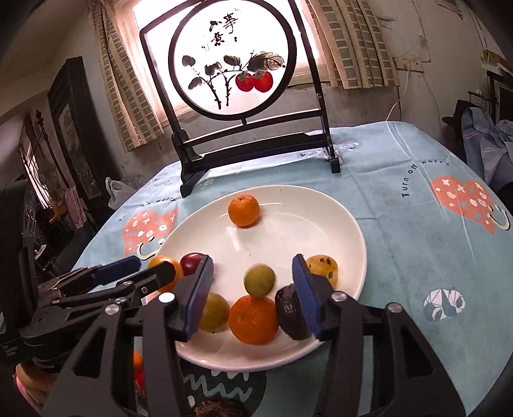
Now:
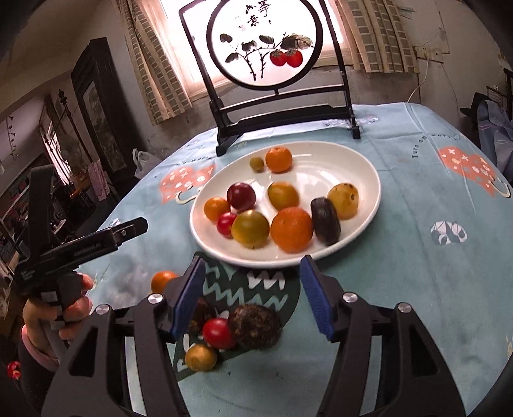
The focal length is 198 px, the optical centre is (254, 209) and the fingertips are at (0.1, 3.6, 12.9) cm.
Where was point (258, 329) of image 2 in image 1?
out of view
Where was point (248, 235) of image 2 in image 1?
[204, 324]
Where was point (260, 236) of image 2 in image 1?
[219, 323]
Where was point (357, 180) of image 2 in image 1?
[337, 239]
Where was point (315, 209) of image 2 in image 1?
[280, 303]
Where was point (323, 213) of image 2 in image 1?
[289, 308]
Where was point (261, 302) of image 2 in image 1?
[225, 391]
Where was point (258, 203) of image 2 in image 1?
[220, 268]
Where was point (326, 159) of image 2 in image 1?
[300, 209]
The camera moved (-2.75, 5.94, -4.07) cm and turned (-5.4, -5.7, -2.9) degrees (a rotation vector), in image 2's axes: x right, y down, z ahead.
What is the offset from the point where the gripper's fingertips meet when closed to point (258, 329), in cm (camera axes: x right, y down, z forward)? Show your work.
Match in image 1: out of view, so can't triangulate
Depth by eye: about 13.2 cm
Right of the camera: about 0.4 cm
Down from the camera: about 9.2 cm
From the fingertips = (right, down, depth) - fingertips = (0.4, 9.2, 13.2) - (0.1, 3.6, 12.9) = (0.3, 5.6, 0.3) cm
Would closing now pinch that exact spot? no
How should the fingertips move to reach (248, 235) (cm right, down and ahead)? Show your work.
Match in image 1: (204, 324)
Lens distortion: too large to triangulate
Depth by eye: about 20.5 cm
Right of the camera = (x - centre x) * depth / focal length = (248 - 254) * 20.5 / 198 = -0.6 cm
Down from the camera = (y - centre y) * depth / focal length = (235 - 209) * 20.5 / 198 = 2.7 cm
From the fingertips = (right, down, depth) - fingertips = (-0.6, 2.7, 20.5) - (0.1, 3.6, 12.9) = (-0.7, -0.9, 7.6) cm
Would closing now pinch that exact spot? no
